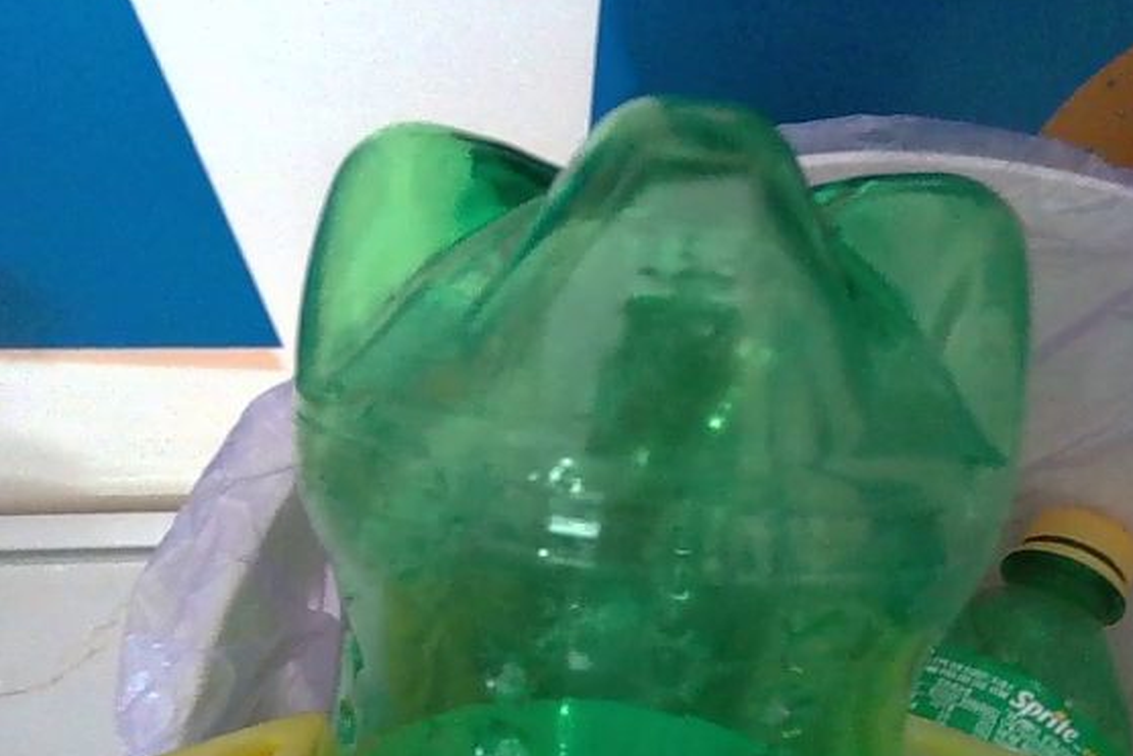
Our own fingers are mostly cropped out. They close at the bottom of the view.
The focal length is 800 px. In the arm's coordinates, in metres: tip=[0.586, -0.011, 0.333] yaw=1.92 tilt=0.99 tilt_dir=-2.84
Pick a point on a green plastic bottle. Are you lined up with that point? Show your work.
Green plastic bottle: pixel (646, 551)
Spot straight below the gripper: (592, 752)
Gap right in the picture ≈ 0.002 m
Gap up in the picture ≈ 0.009 m
Picture right, in the arm's axes = (cos(yaw), sin(yaw)) = (cos(1.92), sin(1.92)) = (-0.342, 0.940)
Picture up, in the arm's axes = (-sin(yaw), cos(yaw)) = (-0.940, -0.342)
Move = gap right × picture right + gap up × picture up = 0.002 × (-0.342, 0.940) + 0.009 × (-0.940, -0.342) = (-0.009, -0.001) m
New position = tip + move = (0.586, -0.011) + (-0.009, -0.001) = (0.577, -0.012) m
Distance to move = √((-0.009)² + (-0.001)²) = 0.009 m
Lined up (within 0.02 m)? 0.009 < 0.02, so yes
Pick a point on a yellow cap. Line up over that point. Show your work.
Yellow cap: pixel (1083, 543)
Spot straight below the gripper: (592, 752)
Gap right in the picture ≈ 0.143 m
Gap up in the picture ≈ 0.074 m
Picture right, in the arm's axes = (cos(yaw), sin(yaw)) = (cos(1.92), sin(1.92)) = (-0.342, 0.940)
Picture up, in the arm's axes = (-sin(yaw), cos(yaw)) = (-0.940, -0.342)
Move = gap right × picture right + gap up × picture up = 0.143 × (-0.342, 0.940) + 0.074 × (-0.940, -0.342) = (-0.118, 0.109) m
New position = tip + move = (0.586, -0.011) + (-0.118, 0.109) = (0.468, 0.098) m
Distance to move = √((-0.118)² + 0.109²) = 0.161 m
Lined up already (within 0.02 m)? 0.161 ≥ 0.02, so no
